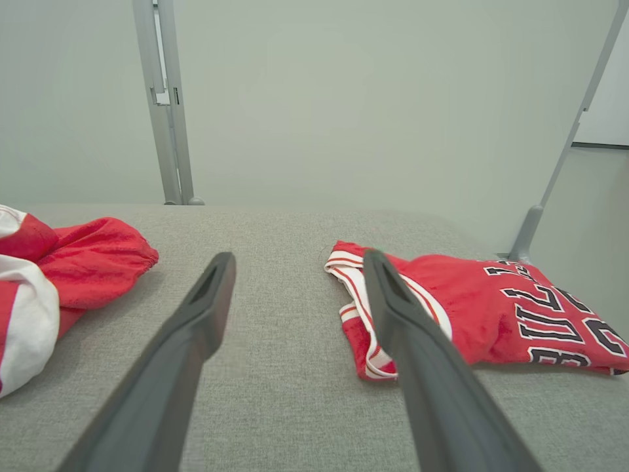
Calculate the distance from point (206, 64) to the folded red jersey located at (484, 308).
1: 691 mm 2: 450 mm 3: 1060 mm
1
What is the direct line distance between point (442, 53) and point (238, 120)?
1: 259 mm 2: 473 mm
2
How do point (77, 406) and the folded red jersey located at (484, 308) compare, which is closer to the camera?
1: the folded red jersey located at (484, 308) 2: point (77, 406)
2
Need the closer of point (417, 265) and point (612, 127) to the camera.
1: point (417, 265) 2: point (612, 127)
1
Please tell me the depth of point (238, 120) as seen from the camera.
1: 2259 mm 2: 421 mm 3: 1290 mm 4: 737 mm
4
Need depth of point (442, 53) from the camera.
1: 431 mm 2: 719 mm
2
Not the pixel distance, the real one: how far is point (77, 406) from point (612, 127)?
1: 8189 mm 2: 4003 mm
2
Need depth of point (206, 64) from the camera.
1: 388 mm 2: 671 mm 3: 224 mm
2
